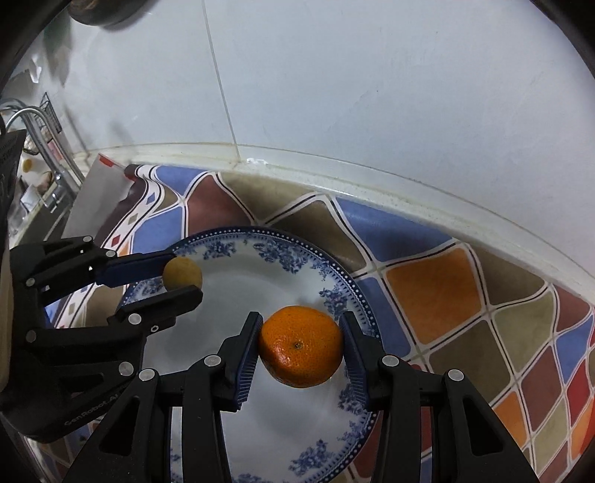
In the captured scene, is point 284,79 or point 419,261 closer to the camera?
point 284,79

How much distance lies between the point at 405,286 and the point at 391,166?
0.090 metres

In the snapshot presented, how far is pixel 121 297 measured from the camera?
176mm

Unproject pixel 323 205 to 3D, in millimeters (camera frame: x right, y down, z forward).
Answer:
(17, -37, 166)

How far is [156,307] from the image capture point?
10.1 centimetres

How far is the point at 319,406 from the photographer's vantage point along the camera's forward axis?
4.74 inches

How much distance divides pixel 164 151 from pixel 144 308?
0.223 metres

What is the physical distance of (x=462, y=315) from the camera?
0.479 ft

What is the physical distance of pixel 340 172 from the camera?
169 millimetres

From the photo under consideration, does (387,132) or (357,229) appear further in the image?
(357,229)

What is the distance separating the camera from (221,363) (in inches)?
2.94

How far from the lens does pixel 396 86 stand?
3.84 inches

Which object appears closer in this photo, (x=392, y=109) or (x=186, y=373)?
(x=186, y=373)

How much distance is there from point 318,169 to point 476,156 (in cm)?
12.3

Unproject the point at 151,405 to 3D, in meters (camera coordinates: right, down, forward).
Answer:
(-0.047, 0.047, 0.049)

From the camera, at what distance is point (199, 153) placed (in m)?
0.212

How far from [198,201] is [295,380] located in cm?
20.0

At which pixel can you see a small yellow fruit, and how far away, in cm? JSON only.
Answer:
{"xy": [182, 272], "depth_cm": 13.2}

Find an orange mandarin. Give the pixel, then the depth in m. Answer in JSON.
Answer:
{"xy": [300, 345], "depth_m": 0.093}
